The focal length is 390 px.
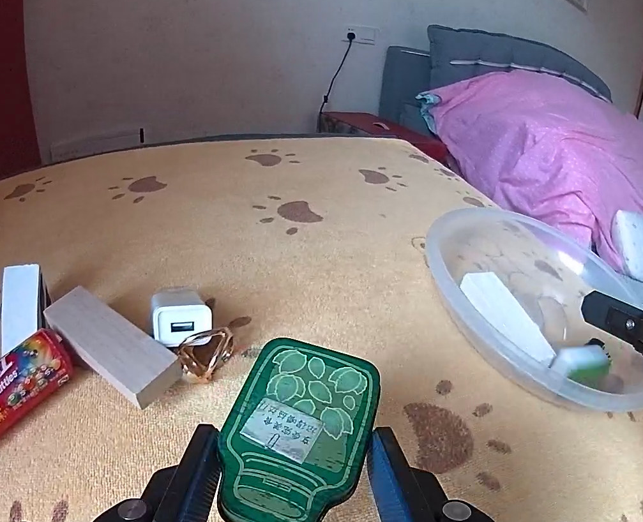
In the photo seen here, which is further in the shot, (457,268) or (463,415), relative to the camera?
(457,268)

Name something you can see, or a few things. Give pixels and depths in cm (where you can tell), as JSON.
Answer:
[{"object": "gold ring", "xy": [207, 355]}, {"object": "white charger", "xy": [182, 318], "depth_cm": 18.5}, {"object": "white bar", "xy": [20, 305], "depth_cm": 18.6}, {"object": "red candy tube", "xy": [1, 398], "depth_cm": 13.6}, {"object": "green tag", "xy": [300, 436], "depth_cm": 10.3}, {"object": "wooden block", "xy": [113, 345], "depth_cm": 17.1}]

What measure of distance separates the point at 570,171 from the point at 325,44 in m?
1.123

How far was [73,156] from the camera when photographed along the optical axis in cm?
136.9

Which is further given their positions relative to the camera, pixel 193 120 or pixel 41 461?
pixel 193 120

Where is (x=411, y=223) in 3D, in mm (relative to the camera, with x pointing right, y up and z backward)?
(86, 37, -373)

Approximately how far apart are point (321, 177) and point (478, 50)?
5.473 ft

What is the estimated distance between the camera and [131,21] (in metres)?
1.194

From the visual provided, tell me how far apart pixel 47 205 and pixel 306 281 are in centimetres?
28.8

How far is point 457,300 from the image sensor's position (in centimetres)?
22.6

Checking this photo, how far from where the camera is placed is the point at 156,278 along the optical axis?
258 mm

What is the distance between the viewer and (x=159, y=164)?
1.394ft

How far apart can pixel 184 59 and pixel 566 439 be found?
165.5 centimetres

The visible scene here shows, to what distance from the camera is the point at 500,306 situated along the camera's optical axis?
25.9cm

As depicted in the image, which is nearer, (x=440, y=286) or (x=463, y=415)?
(x=463, y=415)

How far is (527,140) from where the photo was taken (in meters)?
1.147

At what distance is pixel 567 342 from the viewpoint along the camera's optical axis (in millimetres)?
264

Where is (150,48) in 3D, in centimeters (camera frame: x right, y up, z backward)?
(-63.8, 87.3, -129.0)
